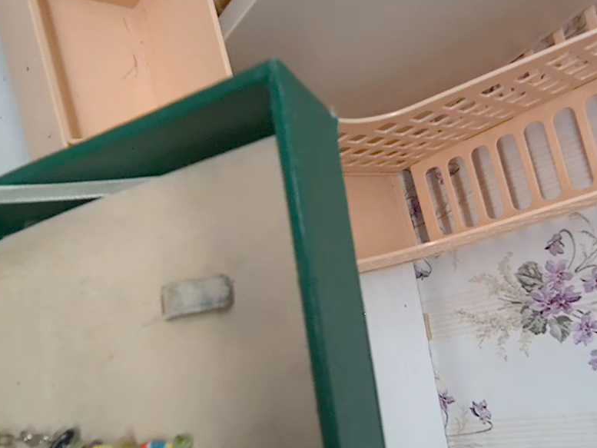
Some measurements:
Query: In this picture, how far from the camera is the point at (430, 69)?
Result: Around 0.361 m.
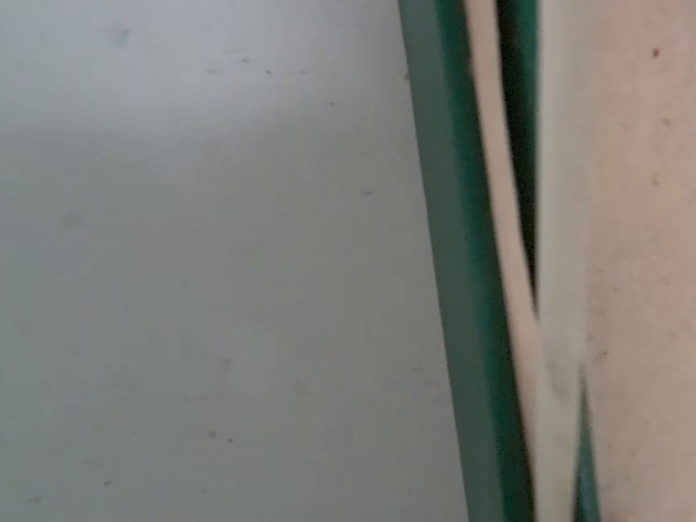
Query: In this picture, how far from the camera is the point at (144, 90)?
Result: Around 0.127 m.
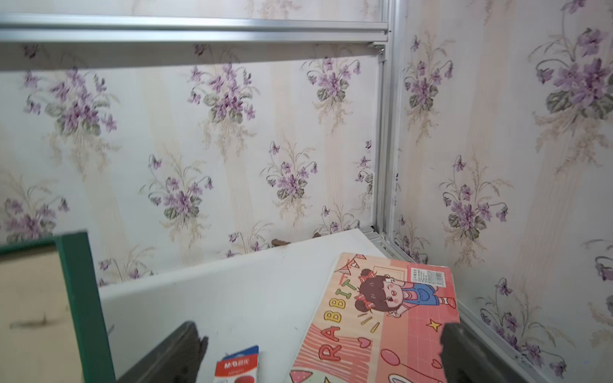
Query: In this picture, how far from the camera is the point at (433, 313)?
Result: Around 0.346 m.
